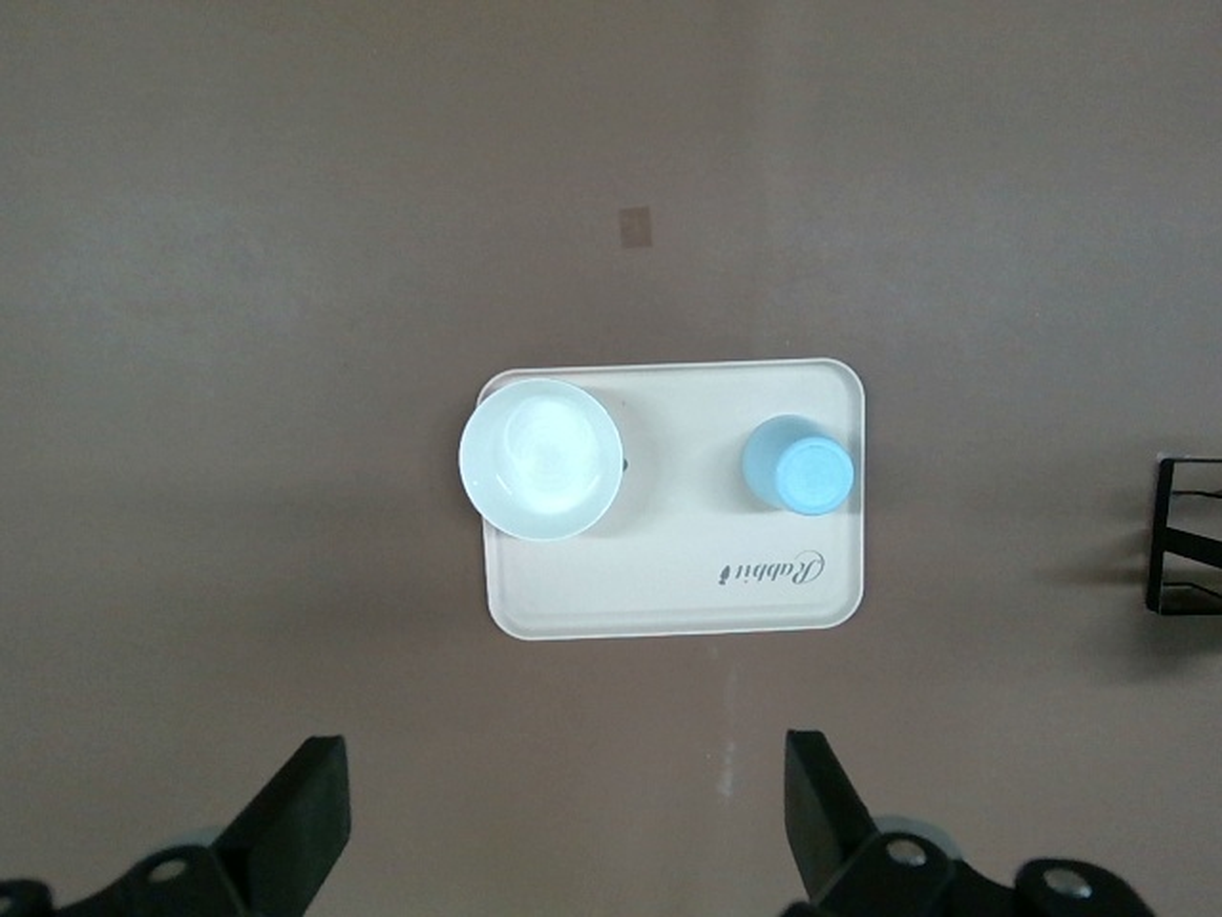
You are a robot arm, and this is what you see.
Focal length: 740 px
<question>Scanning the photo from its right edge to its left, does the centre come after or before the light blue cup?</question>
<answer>after</answer>
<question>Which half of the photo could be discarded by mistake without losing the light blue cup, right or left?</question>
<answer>left</answer>
